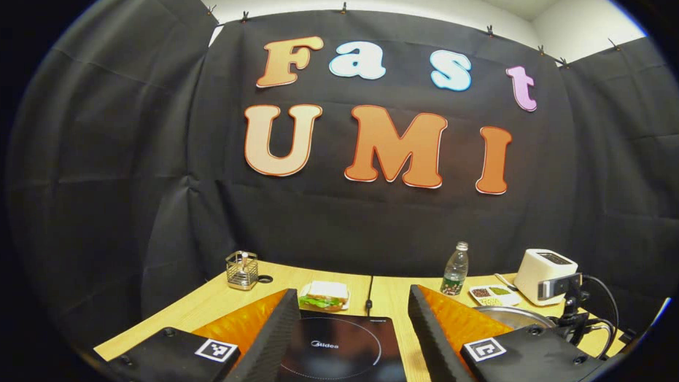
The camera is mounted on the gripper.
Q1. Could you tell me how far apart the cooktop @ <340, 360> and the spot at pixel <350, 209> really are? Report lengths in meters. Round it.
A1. about 0.64 meters

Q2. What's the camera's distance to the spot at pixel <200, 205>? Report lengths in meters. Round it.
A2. about 0.87 meters

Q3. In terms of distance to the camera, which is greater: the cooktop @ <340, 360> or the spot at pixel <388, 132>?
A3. the spot at pixel <388, 132>

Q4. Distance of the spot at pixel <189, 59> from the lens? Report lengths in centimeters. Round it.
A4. about 73 centimeters

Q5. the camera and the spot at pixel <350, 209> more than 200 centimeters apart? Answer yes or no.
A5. no

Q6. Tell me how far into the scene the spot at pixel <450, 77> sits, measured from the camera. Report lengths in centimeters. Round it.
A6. about 79 centimeters

